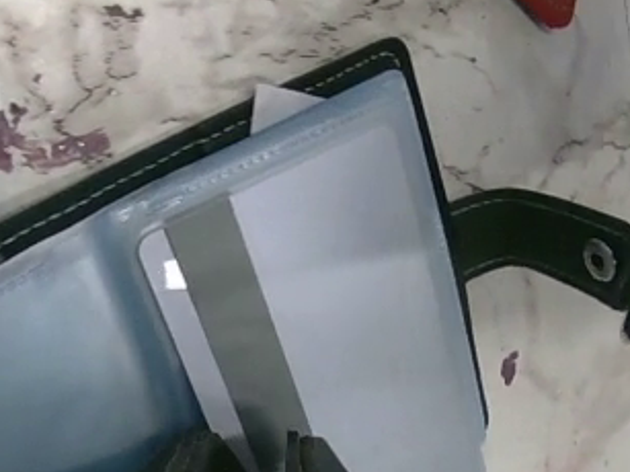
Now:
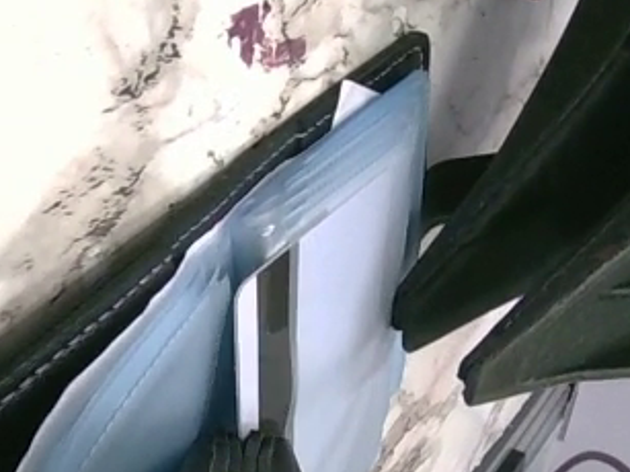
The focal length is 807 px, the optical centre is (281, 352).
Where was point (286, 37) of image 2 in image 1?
[66, 135]
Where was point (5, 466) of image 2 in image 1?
moved
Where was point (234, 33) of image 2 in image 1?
out of view
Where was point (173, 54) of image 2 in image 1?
out of view
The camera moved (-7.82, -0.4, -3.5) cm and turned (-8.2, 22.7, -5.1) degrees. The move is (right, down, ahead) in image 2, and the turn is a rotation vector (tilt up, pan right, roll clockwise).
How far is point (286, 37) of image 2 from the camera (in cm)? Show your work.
In image 1: (66, 135)
Lens distortion: small
Corrected for the turn = (66, 135) rotated by (8.2, -22.7, 5.1) degrees = (-335, -102)
Disparity in x = -335 - 286 = -621 px
Pixels from centre = -335 - 281 = -616 px
Depth = (focal length · move right - pixels from centre · move ahead) / disparity = (807 · (-7.82) - (-616) · (-3.5)) / (-621) = (-6310.74 - 2156) / (-621) = -8466.74 / (-621) = 13.6 cm
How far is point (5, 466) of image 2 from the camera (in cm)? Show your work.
In image 1: it moved, so can't triangulate
Estimated depth ≈ 9.8 cm
